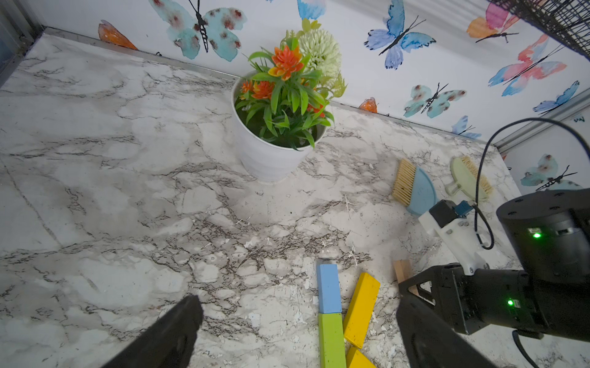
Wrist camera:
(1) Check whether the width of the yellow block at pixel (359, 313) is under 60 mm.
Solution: yes
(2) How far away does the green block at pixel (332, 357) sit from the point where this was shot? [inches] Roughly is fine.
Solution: 10 in
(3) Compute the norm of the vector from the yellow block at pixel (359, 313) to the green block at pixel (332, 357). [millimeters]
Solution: 64 mm
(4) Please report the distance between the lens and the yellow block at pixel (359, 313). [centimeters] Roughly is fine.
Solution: 29 cm
